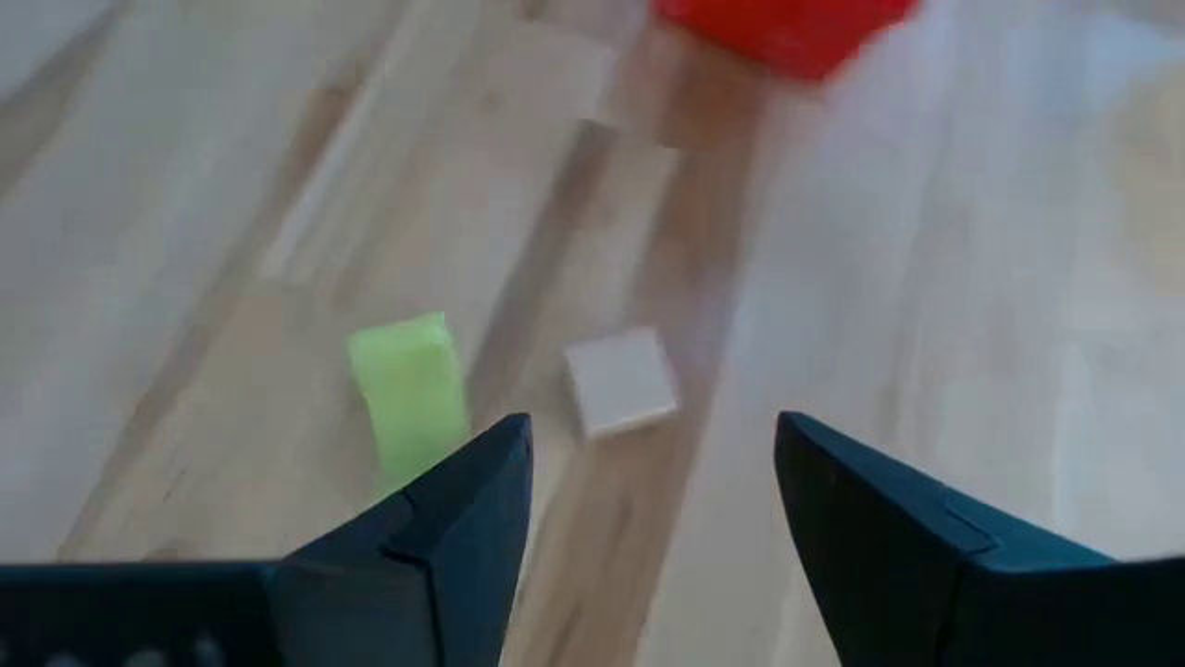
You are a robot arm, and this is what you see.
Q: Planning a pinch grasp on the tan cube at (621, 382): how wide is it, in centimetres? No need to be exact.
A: Around 3 centimetres.
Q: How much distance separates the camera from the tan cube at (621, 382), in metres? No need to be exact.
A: Around 0.19 metres.
